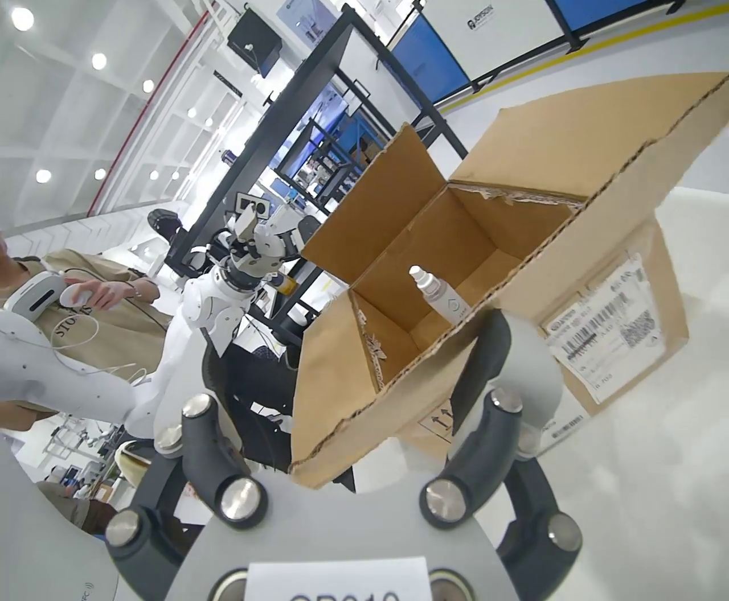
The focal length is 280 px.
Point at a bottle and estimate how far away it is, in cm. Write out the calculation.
Position in the image: (435, 297)
Opposite edges: (427, 303), (447, 283)
Apparent size = √((447 − 427)² + (303 − 283)²) = 28 px
True size ≈ 3.9 cm
Depth = focal length × true size / apparent size = 280 × 3.9 / 28 = 39.0 cm
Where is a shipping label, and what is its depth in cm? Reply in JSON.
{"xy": [610, 336], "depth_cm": 20.5}
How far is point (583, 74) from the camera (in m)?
1.66
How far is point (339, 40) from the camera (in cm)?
64.3
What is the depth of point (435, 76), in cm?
313.5
